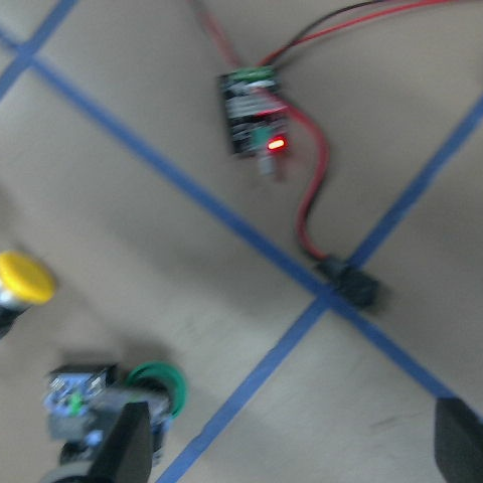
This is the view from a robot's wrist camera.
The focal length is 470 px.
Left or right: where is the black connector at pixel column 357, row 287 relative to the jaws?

Right

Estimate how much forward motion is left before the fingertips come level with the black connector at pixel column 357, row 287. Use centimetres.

About 11.6 centimetres

